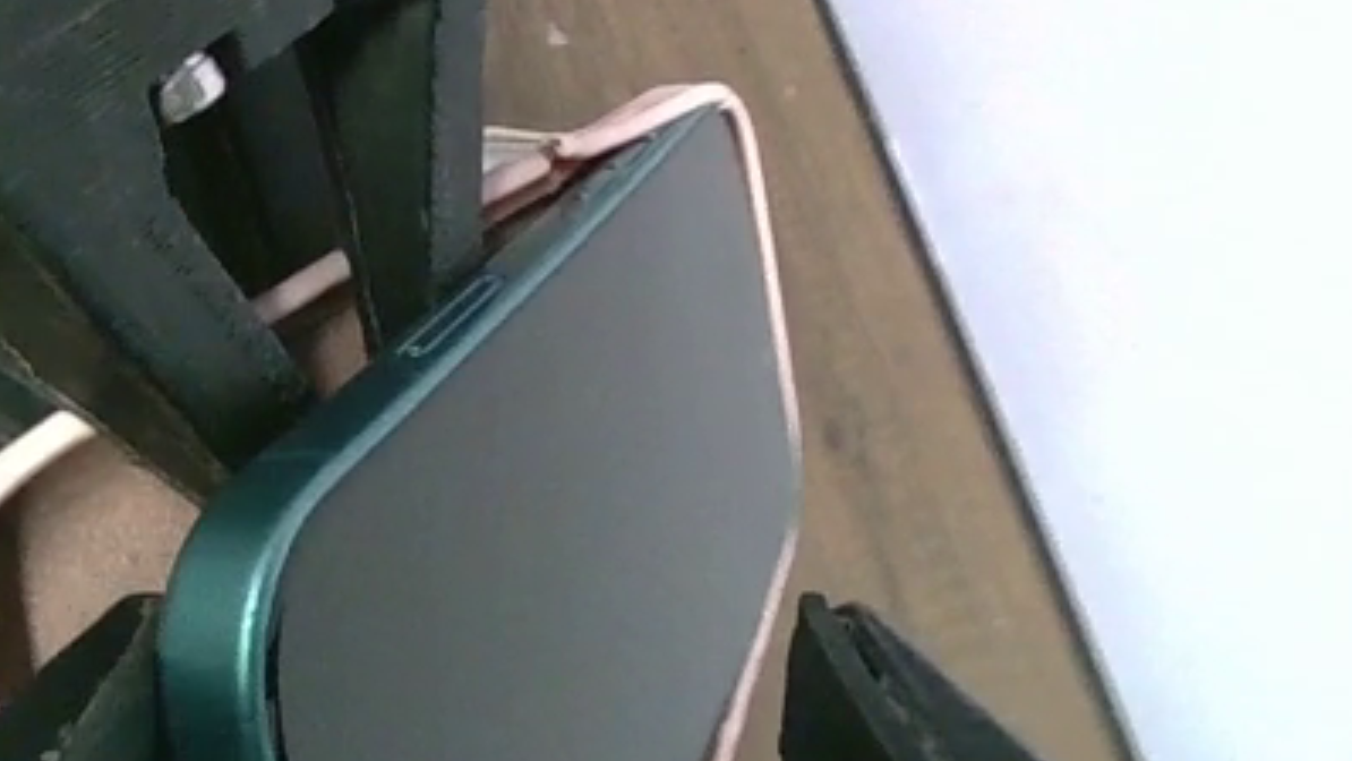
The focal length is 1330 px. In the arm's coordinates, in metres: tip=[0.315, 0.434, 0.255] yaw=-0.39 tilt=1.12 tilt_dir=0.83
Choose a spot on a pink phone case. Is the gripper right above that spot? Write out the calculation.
Pink phone case: pixel (56, 528)
Going straight down, the gripper lands at: (459, 706)
Error right in the picture ~ -0.029 m
Error up in the picture ~ 0.012 m
Picture right, in the arm's axes = (cos(yaw), sin(yaw)) = (cos(-0.39), sin(-0.39)) = (0.925, -0.380)
Picture up, in the arm's axes = (-sin(yaw), cos(yaw)) = (0.380, 0.925)
Move = error right * picture right + error up * picture up = -0.029 * (0.925, -0.380) + 0.012 * (0.380, 0.925) = (-0.022, 0.022) m
Target = tip + move = (0.315, 0.434) + (-0.022, 0.022) = (0.293, 0.456) m
Distance to move = sqrt((-0.022)**2 + 0.022**2) = 0.031 m
Lined up (within 0.02 m)? 0.031 >= 0.02, so no
